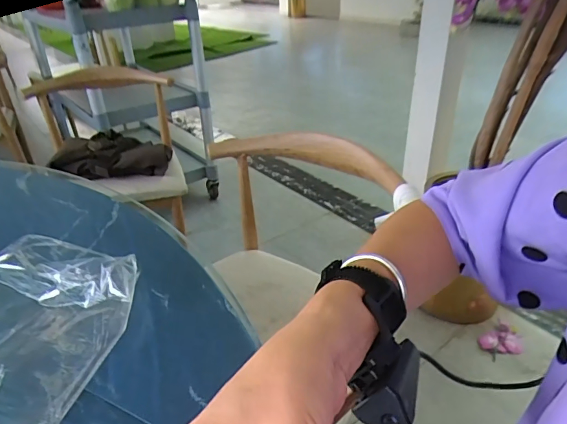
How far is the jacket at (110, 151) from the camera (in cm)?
136.5
